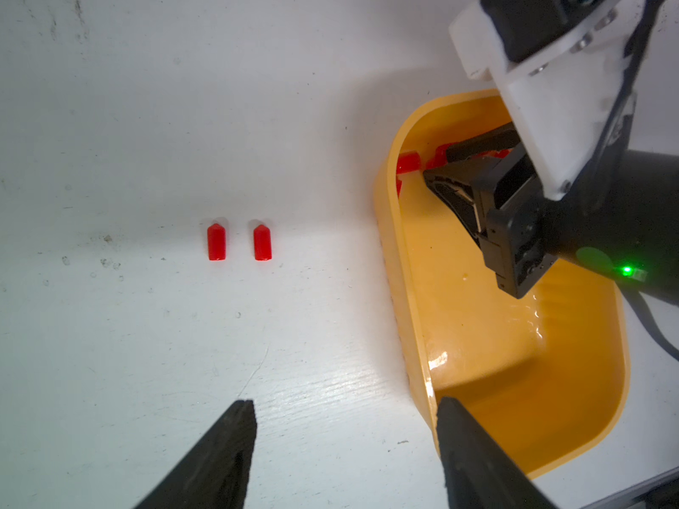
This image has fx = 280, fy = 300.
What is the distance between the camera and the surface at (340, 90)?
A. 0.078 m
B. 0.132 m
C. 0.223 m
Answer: C
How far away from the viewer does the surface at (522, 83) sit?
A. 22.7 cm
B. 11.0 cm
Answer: B
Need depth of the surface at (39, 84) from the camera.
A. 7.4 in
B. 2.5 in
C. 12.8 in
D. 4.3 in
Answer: A
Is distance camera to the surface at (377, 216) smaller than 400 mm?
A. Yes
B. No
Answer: A
